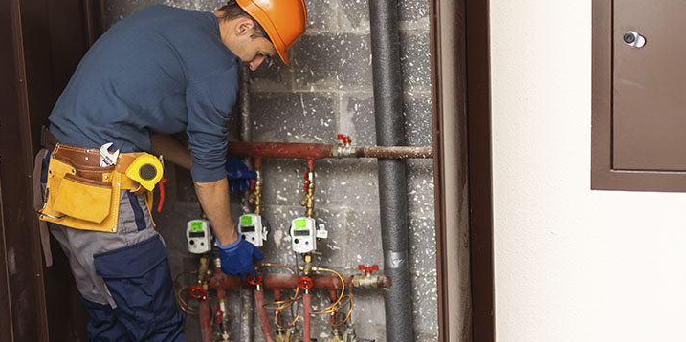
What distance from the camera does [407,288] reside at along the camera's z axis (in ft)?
7.30

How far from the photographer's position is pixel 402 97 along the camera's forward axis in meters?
2.18

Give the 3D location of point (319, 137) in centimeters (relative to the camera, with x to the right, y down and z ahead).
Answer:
(-7, -10, 231)

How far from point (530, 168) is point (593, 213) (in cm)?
20

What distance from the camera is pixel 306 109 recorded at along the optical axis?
2.31 meters

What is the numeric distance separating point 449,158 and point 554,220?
48cm

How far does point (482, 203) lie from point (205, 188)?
756 millimetres

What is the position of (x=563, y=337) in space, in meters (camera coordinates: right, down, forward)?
(0.61, 0.46, 2.11)

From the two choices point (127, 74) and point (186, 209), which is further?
point (186, 209)

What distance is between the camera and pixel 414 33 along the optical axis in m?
2.16

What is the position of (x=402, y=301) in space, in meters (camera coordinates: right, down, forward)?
(0.17, 0.38, 2.22)

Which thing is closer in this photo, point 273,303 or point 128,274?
point 128,274

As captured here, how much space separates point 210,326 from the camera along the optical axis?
2.44 m

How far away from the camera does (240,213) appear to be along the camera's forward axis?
2.42 m

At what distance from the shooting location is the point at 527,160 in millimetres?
2053

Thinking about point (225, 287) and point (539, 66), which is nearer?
point (539, 66)

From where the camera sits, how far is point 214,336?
2.50 m

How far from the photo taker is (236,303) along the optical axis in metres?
2.48

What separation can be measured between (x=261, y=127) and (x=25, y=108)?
2.25ft

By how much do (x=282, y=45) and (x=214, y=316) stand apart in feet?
3.17

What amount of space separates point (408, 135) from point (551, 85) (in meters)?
0.43
